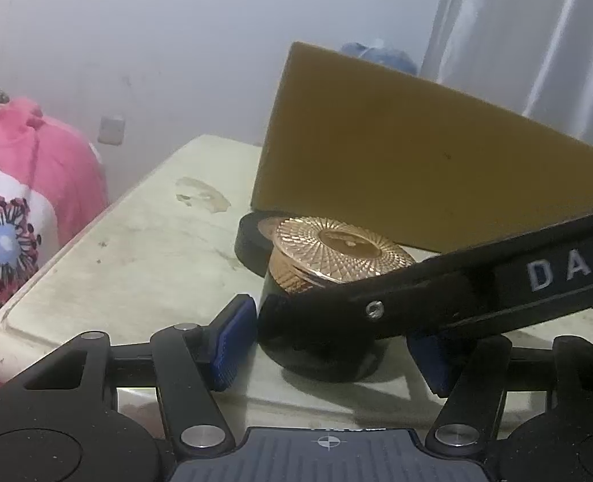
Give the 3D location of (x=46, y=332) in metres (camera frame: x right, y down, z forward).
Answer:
(-0.084, 0.032, 0.124)

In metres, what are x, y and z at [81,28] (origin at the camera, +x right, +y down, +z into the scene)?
(-0.643, -0.605, 1.027)

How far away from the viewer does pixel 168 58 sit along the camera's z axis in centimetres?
110.5

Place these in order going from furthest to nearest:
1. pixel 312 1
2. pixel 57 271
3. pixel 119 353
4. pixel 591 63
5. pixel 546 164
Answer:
pixel 312 1, pixel 591 63, pixel 546 164, pixel 57 271, pixel 119 353

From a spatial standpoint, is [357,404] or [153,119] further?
[153,119]

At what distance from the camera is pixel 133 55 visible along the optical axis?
1.088 m

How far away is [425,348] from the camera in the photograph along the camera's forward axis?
103mm

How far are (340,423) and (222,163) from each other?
26.2 cm

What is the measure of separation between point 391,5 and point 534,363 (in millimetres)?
1255

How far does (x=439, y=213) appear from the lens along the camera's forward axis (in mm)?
210

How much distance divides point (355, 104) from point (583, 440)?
0.165 meters

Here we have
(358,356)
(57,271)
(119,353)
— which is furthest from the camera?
(57,271)

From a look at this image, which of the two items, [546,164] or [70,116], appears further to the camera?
[70,116]

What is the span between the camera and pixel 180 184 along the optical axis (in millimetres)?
280

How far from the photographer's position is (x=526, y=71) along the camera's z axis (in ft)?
1.846

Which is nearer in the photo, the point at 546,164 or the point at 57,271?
the point at 57,271

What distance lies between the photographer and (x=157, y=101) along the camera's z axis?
1.158 meters

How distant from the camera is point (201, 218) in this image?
237 mm

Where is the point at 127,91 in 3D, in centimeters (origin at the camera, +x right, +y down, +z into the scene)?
(-50.1, -42.7, 113.3)

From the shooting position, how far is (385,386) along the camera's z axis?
0.136 metres

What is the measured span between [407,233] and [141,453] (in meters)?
0.179

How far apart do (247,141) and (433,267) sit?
47.16 inches

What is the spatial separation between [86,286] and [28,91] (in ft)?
4.199
